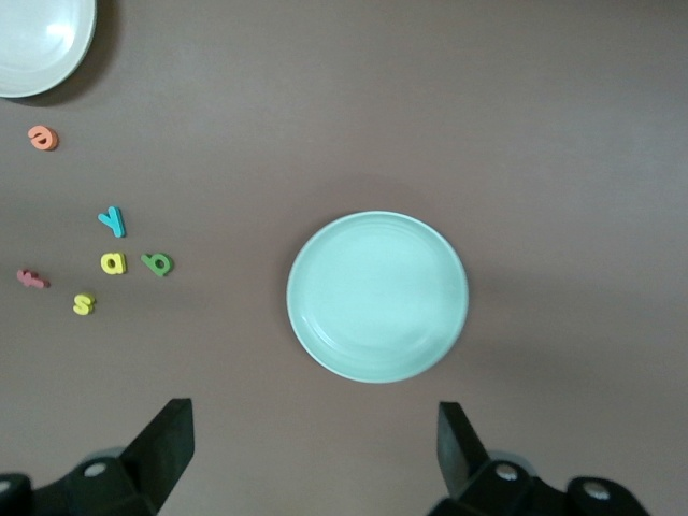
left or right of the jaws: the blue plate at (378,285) I'd say right.
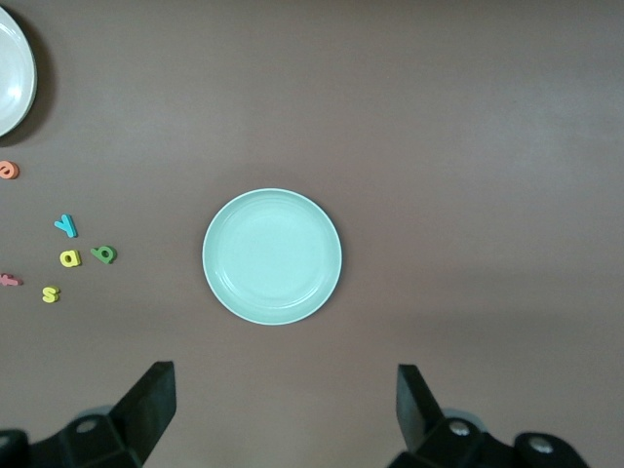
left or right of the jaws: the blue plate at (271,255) I'd say left.
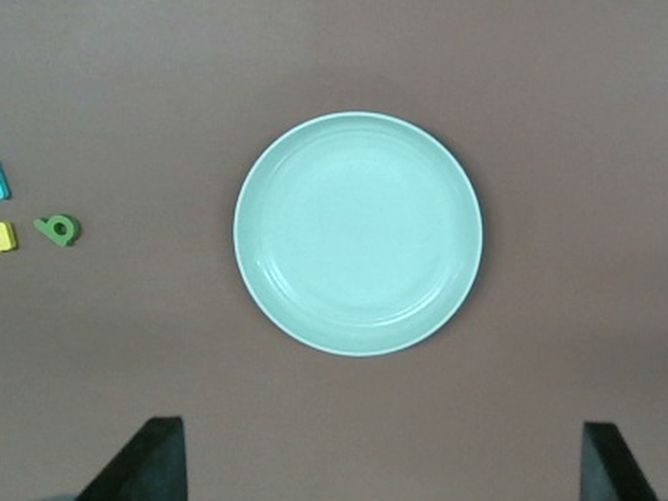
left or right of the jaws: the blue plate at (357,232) I'd say left.
